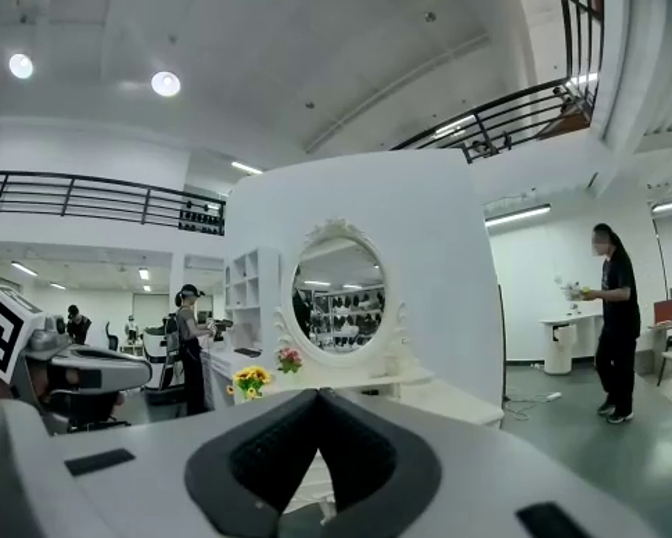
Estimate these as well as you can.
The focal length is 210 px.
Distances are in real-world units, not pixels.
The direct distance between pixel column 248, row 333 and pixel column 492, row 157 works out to 3.88 m.
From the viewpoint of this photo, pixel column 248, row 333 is 2.13 m away.
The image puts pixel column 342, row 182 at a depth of 1.67 m.
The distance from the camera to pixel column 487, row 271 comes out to 0.97 m.
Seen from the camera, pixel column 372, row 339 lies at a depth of 0.96 m.
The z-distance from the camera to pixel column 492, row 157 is 2.41 m.
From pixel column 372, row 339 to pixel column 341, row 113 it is 5.65 m.
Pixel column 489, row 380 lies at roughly 0.85 m from the camera.
